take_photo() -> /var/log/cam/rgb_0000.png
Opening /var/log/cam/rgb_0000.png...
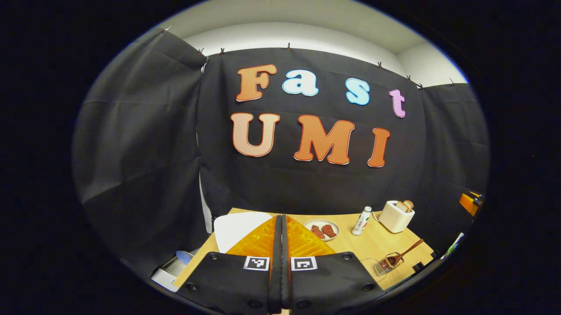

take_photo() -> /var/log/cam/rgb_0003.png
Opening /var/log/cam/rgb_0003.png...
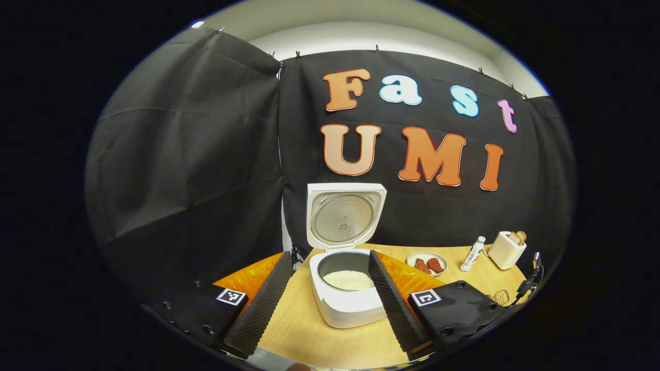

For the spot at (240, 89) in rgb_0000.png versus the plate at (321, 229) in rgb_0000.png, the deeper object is the spot at (240, 89) in rgb_0000.png.
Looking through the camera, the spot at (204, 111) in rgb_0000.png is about 759 mm away.
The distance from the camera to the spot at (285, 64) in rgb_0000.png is 707 mm.
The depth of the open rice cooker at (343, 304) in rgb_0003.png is 242 mm.
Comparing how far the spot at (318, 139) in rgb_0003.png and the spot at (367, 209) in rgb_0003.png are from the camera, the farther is the spot at (318, 139) in rgb_0003.png.
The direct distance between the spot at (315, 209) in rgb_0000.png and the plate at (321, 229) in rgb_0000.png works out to 265 mm.
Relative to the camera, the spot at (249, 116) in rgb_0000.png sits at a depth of 767 mm.
